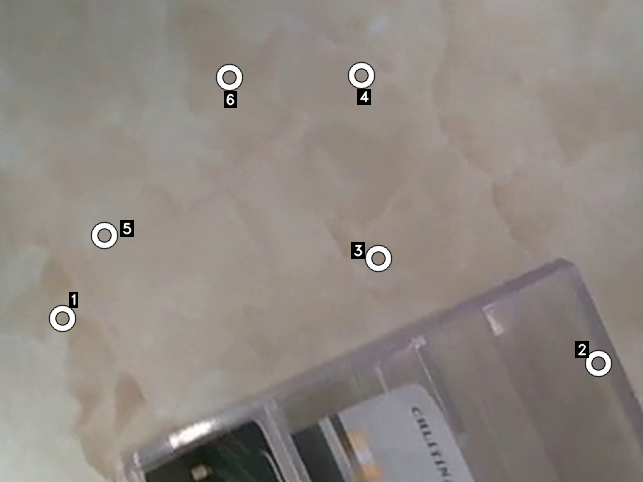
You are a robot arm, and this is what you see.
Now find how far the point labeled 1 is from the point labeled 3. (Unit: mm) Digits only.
84
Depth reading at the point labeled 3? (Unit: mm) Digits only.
221
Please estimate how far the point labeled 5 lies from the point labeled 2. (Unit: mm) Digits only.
137
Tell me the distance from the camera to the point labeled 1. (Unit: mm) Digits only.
225
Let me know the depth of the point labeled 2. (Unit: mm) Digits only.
211
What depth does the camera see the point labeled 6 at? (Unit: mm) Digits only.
231
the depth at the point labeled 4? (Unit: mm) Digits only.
229
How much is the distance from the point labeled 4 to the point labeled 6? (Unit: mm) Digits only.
36
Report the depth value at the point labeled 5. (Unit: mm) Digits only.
227
